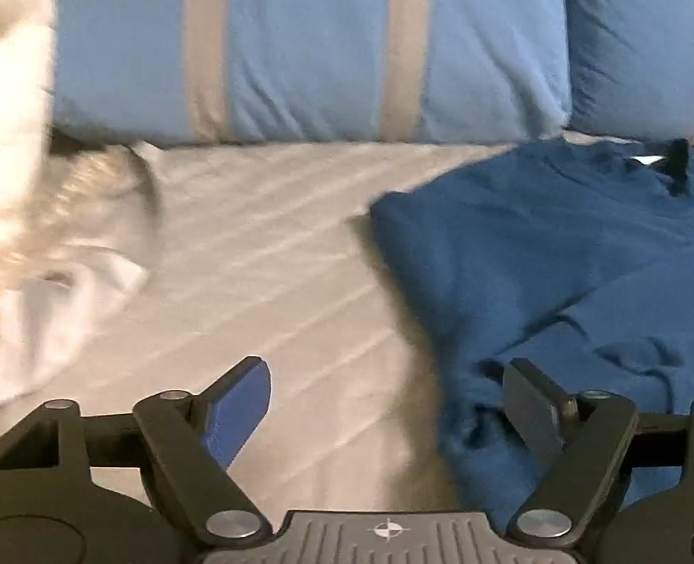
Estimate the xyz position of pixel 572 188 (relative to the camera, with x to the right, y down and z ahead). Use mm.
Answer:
(192, -79, 412)

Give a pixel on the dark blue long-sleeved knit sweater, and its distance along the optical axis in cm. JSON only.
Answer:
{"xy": [660, 271], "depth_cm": 32.1}

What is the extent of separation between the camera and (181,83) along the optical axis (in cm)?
46.0

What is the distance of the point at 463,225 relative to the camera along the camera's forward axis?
37.3cm

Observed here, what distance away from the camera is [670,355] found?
0.266 metres

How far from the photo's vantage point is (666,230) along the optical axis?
363mm

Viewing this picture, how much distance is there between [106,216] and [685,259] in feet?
1.571

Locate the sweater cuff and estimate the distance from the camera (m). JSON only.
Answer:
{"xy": [480, 398], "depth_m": 0.243}

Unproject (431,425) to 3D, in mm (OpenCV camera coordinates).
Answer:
(43, 76, 266)

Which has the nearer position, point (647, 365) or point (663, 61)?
point (647, 365)

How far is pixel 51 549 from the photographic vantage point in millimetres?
53

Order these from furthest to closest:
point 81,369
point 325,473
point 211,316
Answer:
point 211,316, point 81,369, point 325,473

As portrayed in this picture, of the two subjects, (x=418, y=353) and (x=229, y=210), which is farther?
(x=229, y=210)

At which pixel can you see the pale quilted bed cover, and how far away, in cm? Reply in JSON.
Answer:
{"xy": [264, 271], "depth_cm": 38.0}

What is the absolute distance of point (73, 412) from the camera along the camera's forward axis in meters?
0.090

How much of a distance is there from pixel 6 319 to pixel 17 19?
0.282m

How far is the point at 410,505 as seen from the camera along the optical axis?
232 mm

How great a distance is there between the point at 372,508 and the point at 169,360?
0.519 feet

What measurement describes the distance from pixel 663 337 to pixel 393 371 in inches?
6.58

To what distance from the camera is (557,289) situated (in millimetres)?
319
